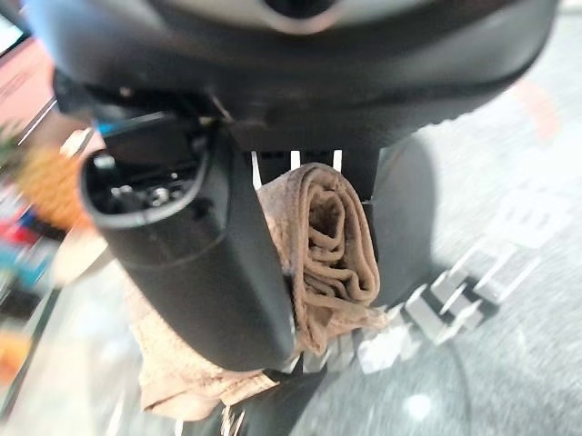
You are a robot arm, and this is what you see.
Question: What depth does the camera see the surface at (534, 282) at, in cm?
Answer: About 11.1 cm

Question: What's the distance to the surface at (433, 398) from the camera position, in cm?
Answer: About 11.4 cm

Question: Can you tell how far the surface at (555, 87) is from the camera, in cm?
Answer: About 14.4 cm

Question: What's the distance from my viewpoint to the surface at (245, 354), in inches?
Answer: About 3.0 in

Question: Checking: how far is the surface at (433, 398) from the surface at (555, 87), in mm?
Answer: About 172 mm

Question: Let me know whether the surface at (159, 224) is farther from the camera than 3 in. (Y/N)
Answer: N

